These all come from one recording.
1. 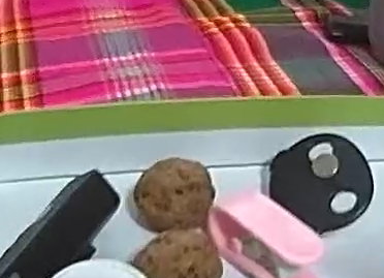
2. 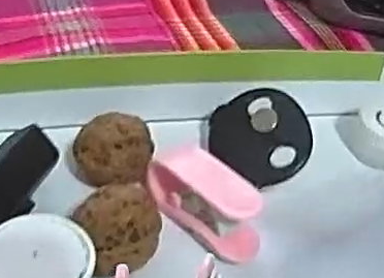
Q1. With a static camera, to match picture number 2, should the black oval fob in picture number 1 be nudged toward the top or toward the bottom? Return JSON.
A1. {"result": "toward the top"}

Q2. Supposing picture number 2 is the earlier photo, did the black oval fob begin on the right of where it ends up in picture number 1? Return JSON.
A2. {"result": "no"}

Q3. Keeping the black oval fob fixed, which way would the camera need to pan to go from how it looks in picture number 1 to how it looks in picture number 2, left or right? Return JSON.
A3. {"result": "right"}

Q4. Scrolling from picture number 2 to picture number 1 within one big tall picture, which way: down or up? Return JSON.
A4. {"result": "up"}

